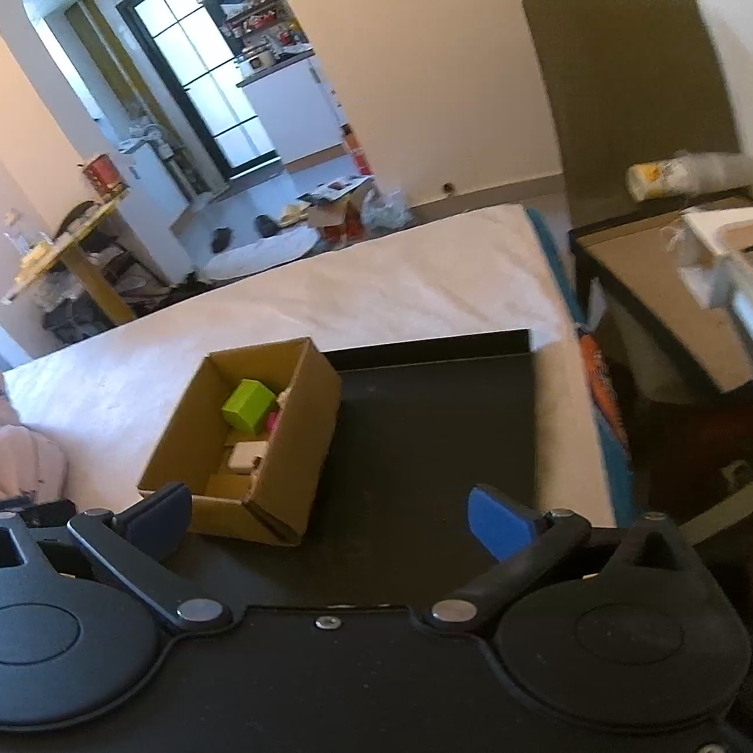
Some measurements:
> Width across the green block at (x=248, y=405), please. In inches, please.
roughly 2.0 inches
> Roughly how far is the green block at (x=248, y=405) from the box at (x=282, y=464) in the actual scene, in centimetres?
The distance is about 13.1 centimetres.
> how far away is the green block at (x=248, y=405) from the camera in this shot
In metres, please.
0.479 metres or so.
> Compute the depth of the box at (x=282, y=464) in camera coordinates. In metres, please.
About 0.367 metres from the camera.
